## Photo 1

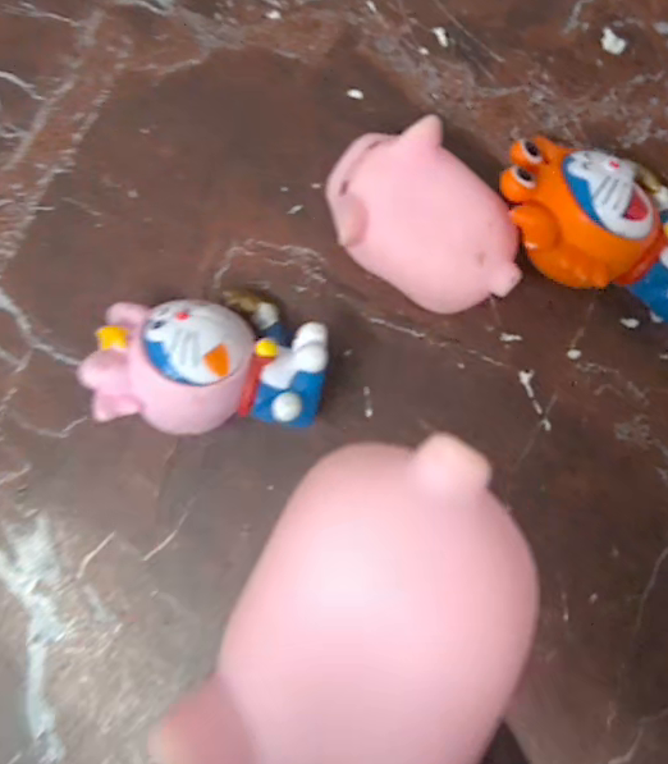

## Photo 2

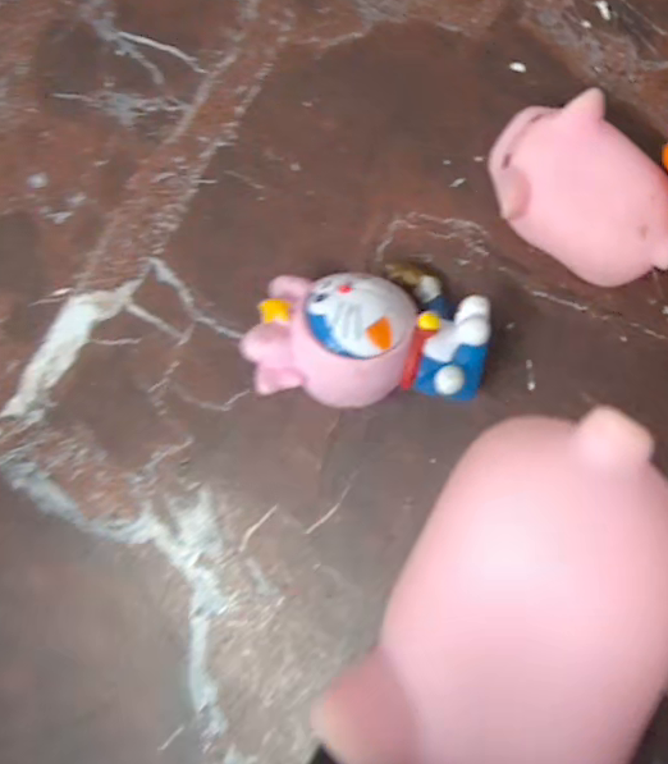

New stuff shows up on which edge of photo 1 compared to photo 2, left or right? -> Right
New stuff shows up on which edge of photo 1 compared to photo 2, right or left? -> Right
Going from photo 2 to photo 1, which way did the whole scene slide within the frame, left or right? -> Left
